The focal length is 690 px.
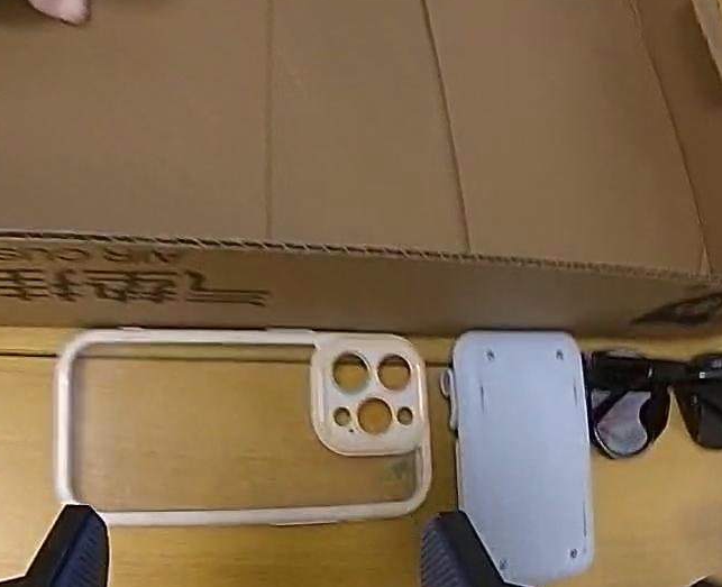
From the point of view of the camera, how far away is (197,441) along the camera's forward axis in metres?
0.251

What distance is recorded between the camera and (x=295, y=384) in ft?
0.885

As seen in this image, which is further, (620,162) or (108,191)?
(620,162)

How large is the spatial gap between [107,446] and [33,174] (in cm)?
11.7

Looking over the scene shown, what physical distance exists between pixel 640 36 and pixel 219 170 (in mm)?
304

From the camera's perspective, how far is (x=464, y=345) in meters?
0.280

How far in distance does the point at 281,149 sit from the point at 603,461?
0.682 feet

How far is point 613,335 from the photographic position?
323mm

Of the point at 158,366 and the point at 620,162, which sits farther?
the point at 620,162

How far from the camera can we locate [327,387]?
265mm

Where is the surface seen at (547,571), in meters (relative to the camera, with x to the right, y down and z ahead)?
(0.080, 0.113, 0.263)

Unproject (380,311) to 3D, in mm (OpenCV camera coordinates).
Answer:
(7, 7, 258)

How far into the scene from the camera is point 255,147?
0.968 ft

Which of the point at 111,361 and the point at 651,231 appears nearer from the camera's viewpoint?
the point at 111,361

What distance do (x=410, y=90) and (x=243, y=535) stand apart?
0.222m

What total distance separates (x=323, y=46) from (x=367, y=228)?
0.098 m

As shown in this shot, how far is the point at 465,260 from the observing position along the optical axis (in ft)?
0.708

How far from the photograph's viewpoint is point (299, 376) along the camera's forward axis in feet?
0.890

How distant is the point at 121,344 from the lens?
0.828 feet

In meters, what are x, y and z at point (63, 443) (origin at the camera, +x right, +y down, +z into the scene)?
(-0.108, 0.055, 0.232)
